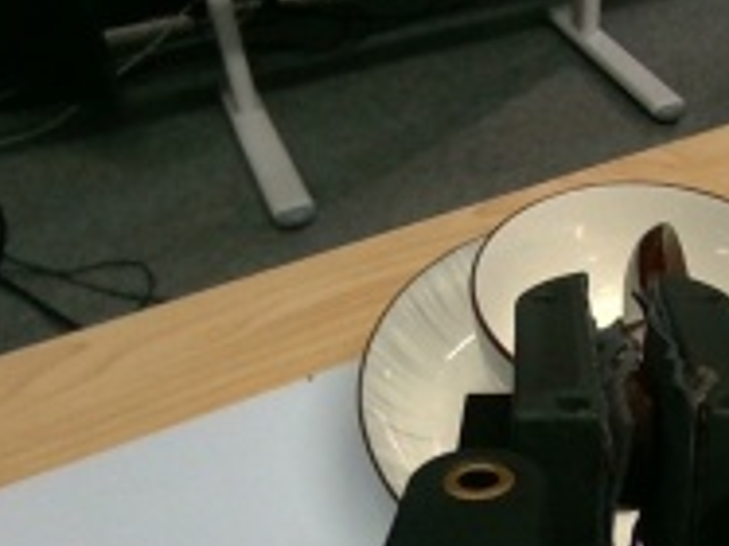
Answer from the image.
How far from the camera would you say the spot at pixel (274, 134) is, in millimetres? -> approx. 1585 millimetres
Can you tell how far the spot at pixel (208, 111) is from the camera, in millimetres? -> approx. 1754 millimetres
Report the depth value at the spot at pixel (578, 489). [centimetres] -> approx. 7.7 centimetres
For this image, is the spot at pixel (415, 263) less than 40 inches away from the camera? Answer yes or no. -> yes
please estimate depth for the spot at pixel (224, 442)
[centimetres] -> approx. 33.0 centimetres
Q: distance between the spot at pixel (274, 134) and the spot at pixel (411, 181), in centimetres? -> approx. 26.5 centimetres
